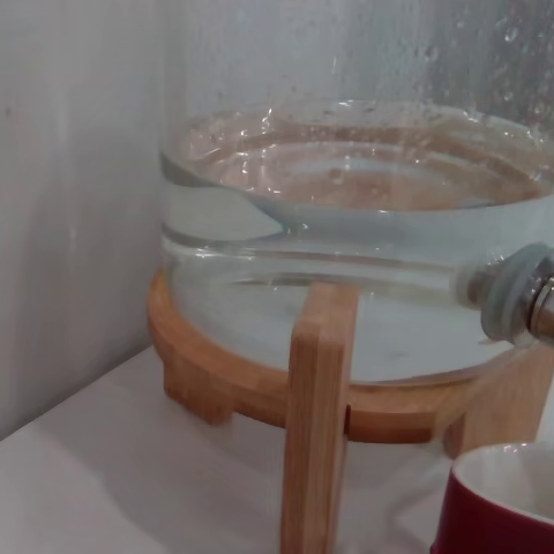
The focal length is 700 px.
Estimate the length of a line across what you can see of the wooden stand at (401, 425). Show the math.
Physical size ≈ 16.8 cm
Edges: (190, 411), (535, 434)
Apparent size = √((535 − 190)² + (434 − 411)²) = 346 px
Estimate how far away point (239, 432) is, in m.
0.362
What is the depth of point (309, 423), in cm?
18.9
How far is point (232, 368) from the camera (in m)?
0.233
